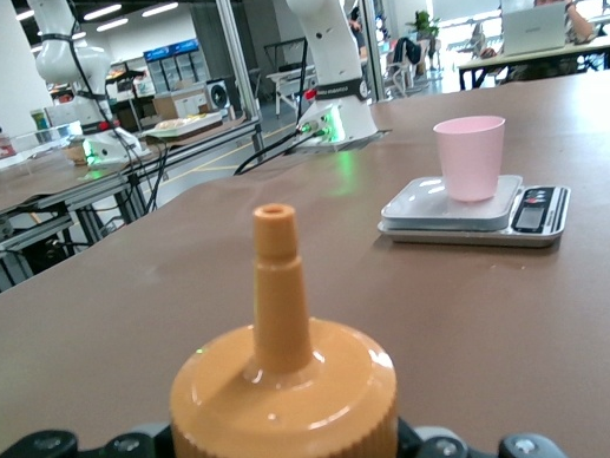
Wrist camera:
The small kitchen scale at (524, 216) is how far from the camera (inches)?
approx. 19.6 inches
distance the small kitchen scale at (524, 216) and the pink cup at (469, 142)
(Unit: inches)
approx. 4.1 inches
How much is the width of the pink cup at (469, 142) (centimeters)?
approx. 6.4 centimeters
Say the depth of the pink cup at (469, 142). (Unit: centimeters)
approx. 48.0 centimeters
